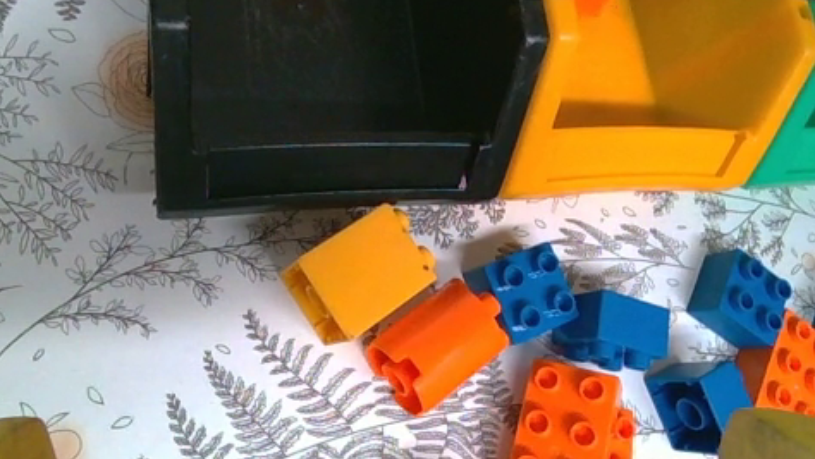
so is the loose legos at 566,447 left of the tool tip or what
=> No
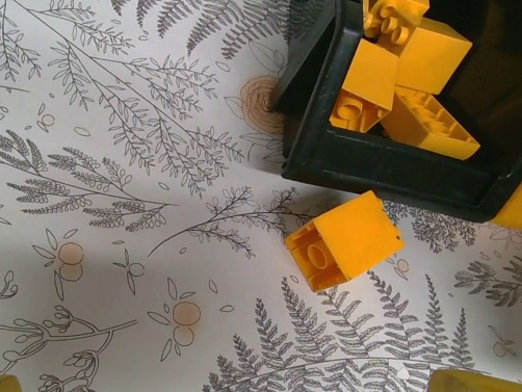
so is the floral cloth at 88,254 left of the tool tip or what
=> Yes
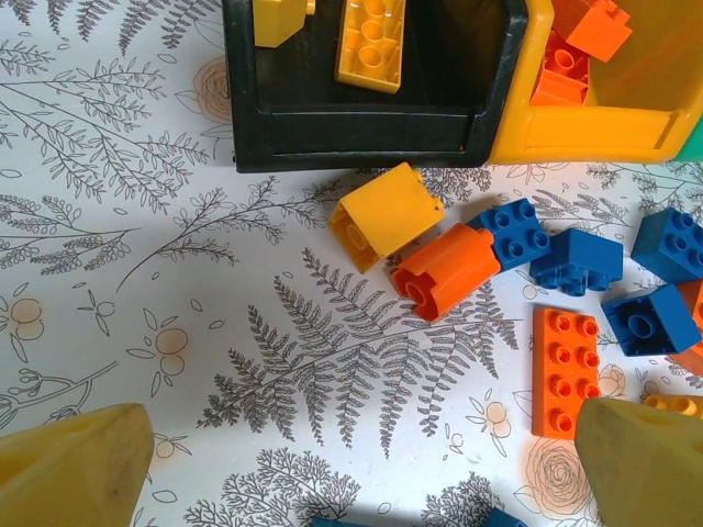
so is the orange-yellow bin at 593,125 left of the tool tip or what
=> No
